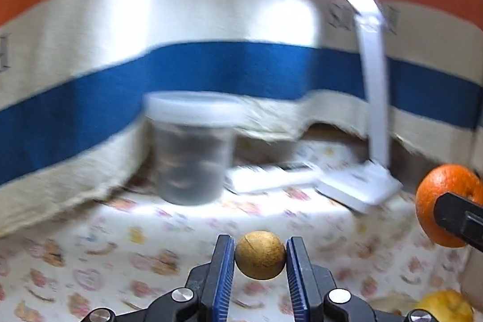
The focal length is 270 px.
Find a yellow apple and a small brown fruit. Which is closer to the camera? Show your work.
Yellow apple: pixel (448, 307), depth ≈ 23.1 cm
Small brown fruit: pixel (259, 256), depth ≈ 11.4 cm
Compare the depths: 11.4 < 23.1
Answer: small brown fruit
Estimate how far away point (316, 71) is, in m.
0.329
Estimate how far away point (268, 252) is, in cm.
11.4
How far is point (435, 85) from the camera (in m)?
0.272
